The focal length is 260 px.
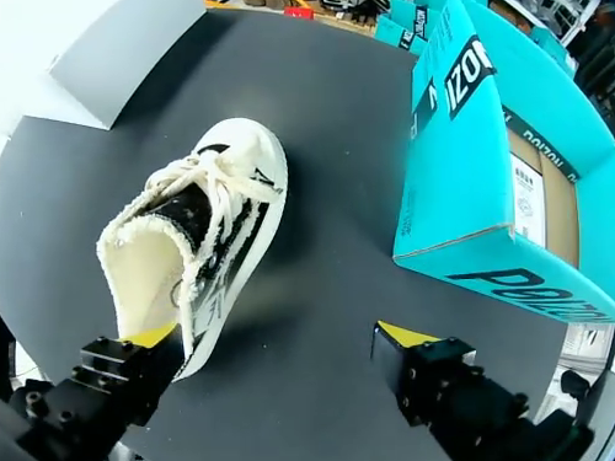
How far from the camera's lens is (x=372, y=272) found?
24.4cm

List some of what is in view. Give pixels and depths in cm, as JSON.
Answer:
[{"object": "shoe", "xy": [199, 234], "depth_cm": 14.6}]

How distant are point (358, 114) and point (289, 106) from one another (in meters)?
0.08

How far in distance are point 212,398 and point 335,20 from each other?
69.89 inches

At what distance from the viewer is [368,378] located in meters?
0.22

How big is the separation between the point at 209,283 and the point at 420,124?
257 mm

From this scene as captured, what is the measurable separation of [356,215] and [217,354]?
0.632ft

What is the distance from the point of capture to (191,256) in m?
0.14

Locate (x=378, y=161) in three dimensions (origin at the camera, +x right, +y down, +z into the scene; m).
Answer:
(0.078, -0.075, 0.269)

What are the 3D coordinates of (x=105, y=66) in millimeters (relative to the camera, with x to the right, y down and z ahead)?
(-243, -210, 198)

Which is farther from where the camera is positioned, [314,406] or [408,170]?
[408,170]

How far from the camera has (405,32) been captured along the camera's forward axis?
872 mm

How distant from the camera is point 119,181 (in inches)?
9.69

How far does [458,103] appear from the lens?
6.20 inches

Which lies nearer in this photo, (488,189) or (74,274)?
(488,189)

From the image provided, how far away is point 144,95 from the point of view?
27.4cm

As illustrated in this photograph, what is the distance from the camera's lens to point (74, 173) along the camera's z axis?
0.24 meters

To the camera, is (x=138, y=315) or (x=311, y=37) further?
(x=311, y=37)
